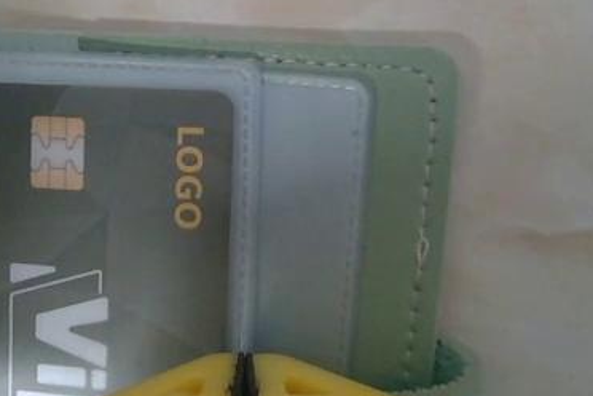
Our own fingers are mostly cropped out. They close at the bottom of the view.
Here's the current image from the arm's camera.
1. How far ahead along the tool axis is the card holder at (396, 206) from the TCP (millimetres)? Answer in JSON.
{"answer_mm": 7}
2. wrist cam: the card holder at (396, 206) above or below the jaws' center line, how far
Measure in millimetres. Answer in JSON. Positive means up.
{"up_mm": 26}
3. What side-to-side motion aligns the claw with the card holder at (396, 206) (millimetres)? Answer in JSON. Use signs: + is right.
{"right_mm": 21}
